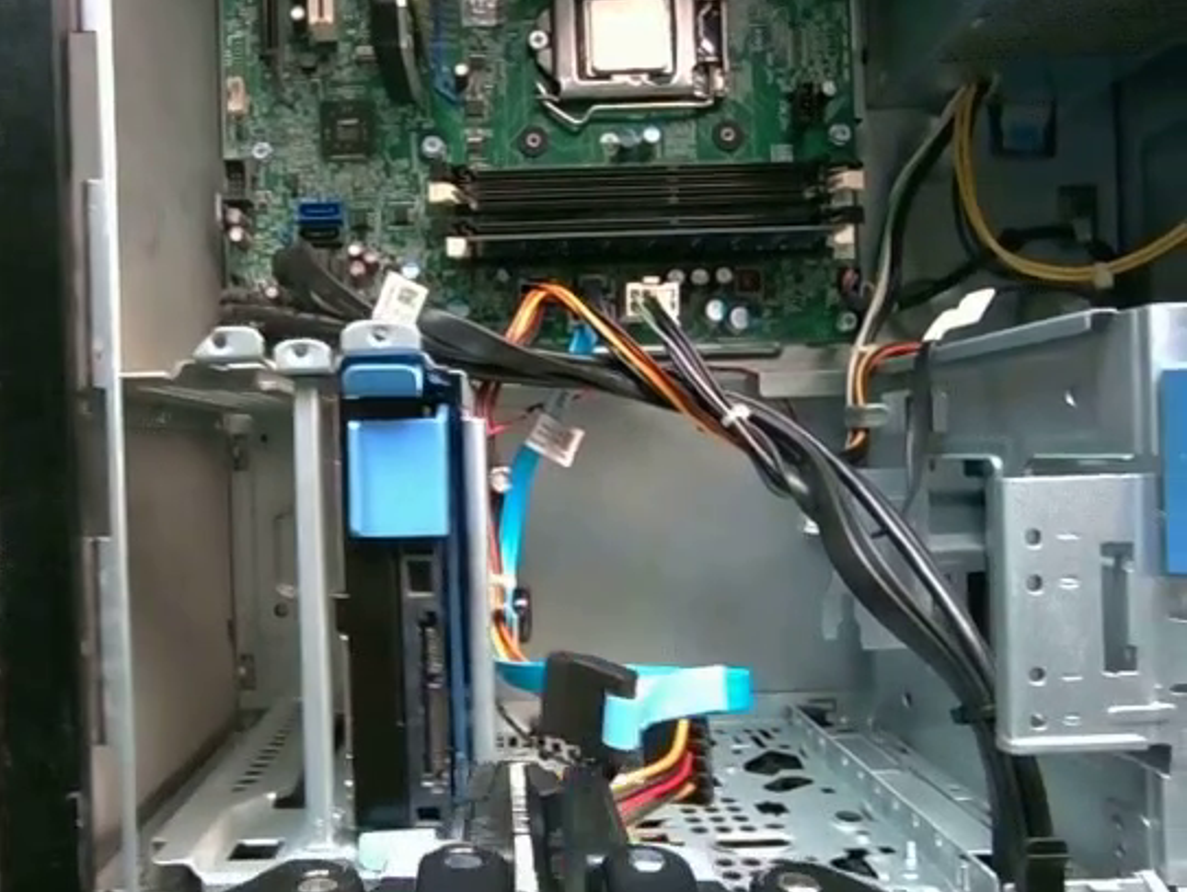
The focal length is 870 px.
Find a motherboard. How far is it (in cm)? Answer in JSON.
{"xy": [482, 112], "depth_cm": 33.2}
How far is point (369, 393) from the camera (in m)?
0.19
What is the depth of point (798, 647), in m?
0.35
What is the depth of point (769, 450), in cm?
27.5
